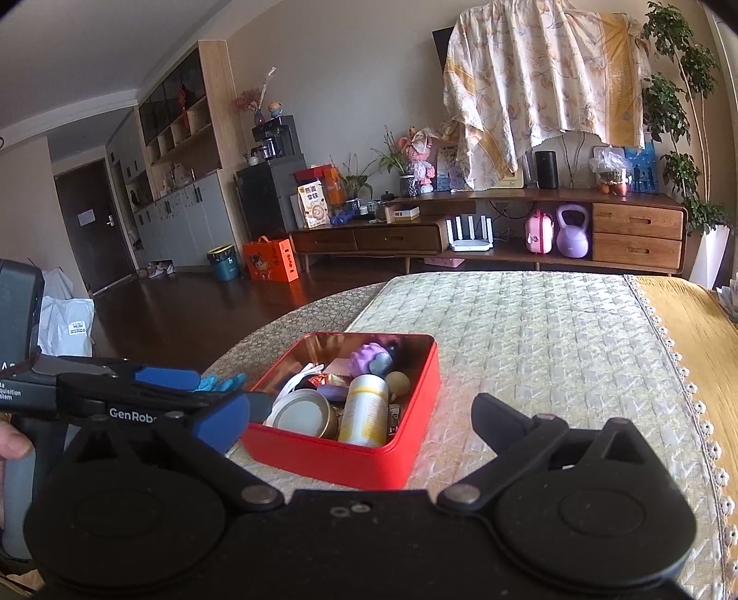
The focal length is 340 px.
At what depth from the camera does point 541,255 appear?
5.155ft

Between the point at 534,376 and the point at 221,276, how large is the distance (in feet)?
9.640

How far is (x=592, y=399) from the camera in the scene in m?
0.314

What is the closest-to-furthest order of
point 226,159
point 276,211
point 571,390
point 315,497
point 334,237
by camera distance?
1. point 315,497
2. point 571,390
3. point 334,237
4. point 276,211
5. point 226,159

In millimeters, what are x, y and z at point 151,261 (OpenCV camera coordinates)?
(-3044, -764, 4237)

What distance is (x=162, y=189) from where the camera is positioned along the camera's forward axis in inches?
139.77

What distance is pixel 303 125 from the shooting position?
232.9 cm

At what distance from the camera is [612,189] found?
4.229 ft

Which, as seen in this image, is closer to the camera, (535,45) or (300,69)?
(535,45)

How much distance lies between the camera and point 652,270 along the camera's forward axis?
1.202 m

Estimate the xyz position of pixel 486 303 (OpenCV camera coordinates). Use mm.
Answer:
(214, -19, 568)

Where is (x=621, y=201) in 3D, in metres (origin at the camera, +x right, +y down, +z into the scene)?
(1.215, -0.530, 1.205)

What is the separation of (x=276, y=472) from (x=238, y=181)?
8.747ft

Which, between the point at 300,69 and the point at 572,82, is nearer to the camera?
the point at 572,82

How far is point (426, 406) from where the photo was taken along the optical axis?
0.346m

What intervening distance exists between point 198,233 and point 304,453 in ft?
11.315

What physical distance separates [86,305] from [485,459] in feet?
3.598

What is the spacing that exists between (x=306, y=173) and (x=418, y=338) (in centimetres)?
228.5

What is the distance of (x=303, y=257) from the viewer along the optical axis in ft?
8.286

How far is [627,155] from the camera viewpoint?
125.6cm

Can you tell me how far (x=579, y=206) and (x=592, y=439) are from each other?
5.676 ft

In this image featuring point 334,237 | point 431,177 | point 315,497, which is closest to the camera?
point 315,497

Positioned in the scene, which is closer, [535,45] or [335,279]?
[535,45]
